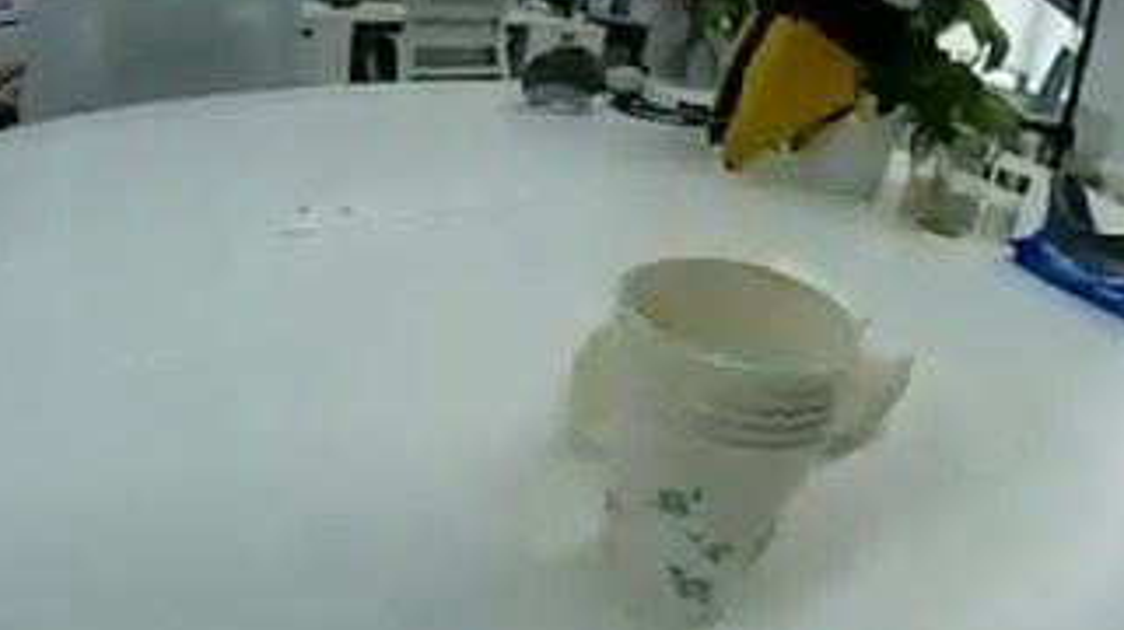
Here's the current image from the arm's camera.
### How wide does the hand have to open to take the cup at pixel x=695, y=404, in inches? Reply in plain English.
The physical width of the cup at pixel x=695, y=404 comes out to 2.4 in.

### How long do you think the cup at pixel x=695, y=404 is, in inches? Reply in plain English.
The object referred to as the cup at pixel x=695, y=404 is roughly 4.7 in long.

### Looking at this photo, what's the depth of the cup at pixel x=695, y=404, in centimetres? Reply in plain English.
The estimated depth of the cup at pixel x=695, y=404 from the camera is 19.4 cm.

